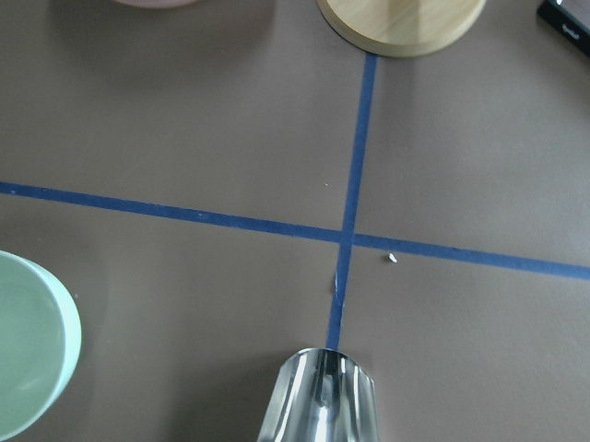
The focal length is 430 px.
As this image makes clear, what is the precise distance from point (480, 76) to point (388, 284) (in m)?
0.19

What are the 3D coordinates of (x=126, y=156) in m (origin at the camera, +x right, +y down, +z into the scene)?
(-0.146, -0.055, 0.367)

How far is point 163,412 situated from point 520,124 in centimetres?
37.5

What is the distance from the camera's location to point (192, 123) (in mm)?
367

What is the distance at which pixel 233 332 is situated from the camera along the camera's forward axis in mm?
347

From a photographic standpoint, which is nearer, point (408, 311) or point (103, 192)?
point (408, 311)

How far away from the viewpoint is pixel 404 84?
36.2 centimetres

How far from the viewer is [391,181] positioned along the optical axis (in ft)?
1.16

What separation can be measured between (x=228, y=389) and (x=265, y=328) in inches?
2.25

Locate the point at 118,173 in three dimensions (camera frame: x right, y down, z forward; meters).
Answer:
(-0.152, -0.040, 0.365)

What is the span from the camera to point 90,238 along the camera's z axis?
14.20 inches

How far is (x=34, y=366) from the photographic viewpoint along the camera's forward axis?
1.129 ft

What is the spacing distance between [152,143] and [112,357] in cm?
18.2

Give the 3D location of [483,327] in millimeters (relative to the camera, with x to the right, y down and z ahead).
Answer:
(148, 86, 338)

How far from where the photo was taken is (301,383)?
1.062 ft

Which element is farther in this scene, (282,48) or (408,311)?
(282,48)

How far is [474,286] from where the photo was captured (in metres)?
0.34

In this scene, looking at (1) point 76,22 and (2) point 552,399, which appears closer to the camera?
(2) point 552,399

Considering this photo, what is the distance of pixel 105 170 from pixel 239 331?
0.18m

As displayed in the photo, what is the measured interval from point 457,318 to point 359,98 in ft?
0.65

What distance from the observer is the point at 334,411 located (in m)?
0.32
